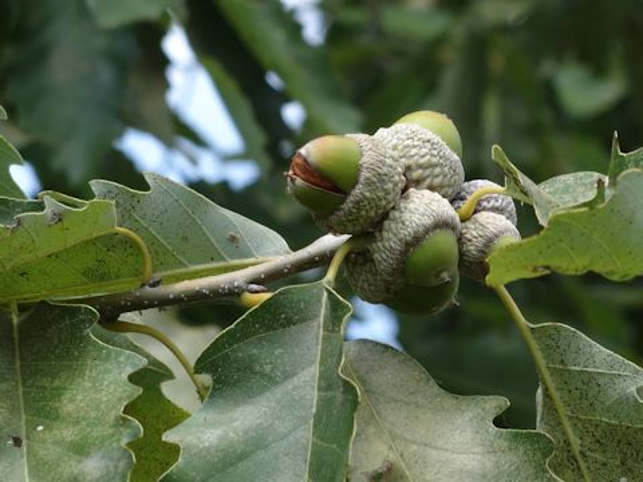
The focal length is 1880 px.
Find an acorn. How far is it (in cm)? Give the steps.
Pixel: (410, 256)
Opposite edges: (385, 303), (444, 198)
Size in pixels = √((444 - 385)² + (303 - 198)²) = 120 px
Actual size ≈ 2.3 cm
Distance from the camera = focal length · actual size / size in pixels = 1880 · 2.3 / 120 = 36.0 cm
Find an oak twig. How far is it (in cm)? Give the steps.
Pixel: (216, 283)
Opposite edges: (66, 301), (347, 237)
Size in pixels = √((347 - 66)² + (301 - 237)²) = 288 px
Actual size ≈ 5.7 cm
Distance from the camera = focal length · actual size / size in pixels = 1880 · 5.7 / 288 = 37.2 cm
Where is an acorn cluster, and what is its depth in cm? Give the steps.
Pixel: (402, 210)
Opposite edges: (311, 141), (485, 275)
Size in pixels = √((485 - 311)² + (275 - 141)²) = 220 px
Actual size ≈ 4.3 cm
Distance from the camera = focal length · actual size / size in pixels = 1880 · 4.3 / 220 = 36.7 cm
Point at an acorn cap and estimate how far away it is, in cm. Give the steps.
Pixel: (367, 190)
Opposite edges: (346, 233), (386, 150)
Size in pixels = √((386 - 346)² + (233 - 150)²) = 92 px
Actual size ≈ 1.8 cm
Distance from the camera = focal length · actual size / size in pixels = 1880 · 1.8 / 92 = 36.8 cm
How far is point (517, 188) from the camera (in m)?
0.360
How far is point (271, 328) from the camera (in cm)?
35.6
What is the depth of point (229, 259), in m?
0.384
